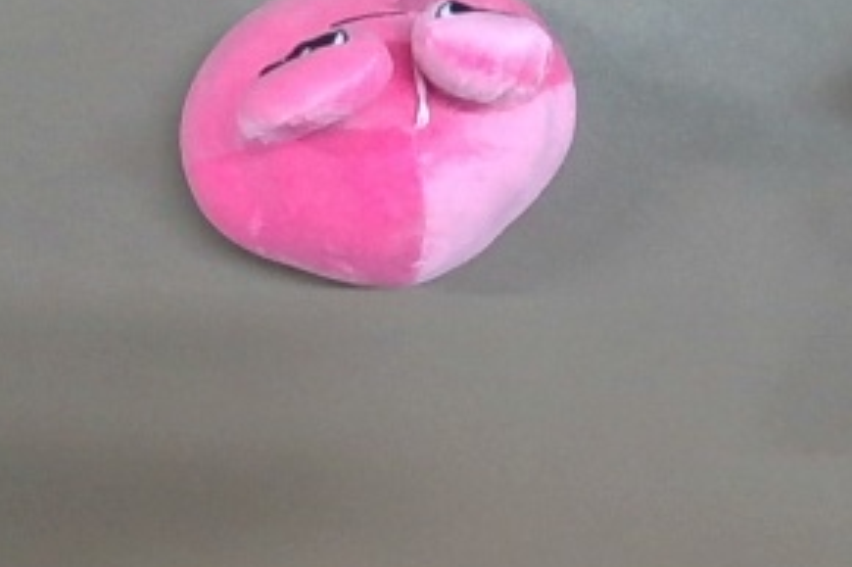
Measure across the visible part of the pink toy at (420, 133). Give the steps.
Physical span ≈ 17.0 cm
Edges: (203, 65), (554, 175)
Apparent span = sqrt((554 - 203)^2 + (175 - 65)^2) = 368 px
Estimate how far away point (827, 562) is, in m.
0.676
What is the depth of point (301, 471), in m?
0.655
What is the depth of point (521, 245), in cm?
63.7
